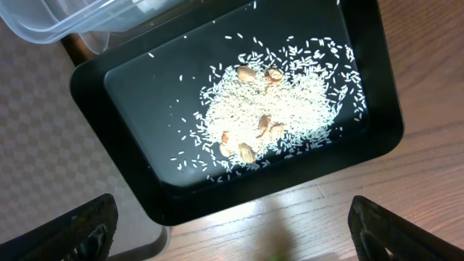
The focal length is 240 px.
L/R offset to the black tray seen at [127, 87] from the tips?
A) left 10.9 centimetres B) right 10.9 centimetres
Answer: A)
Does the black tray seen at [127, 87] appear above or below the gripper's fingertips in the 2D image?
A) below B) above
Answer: B)
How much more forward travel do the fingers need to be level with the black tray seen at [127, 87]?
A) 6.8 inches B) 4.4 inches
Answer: A)
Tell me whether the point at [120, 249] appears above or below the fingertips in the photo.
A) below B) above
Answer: A)
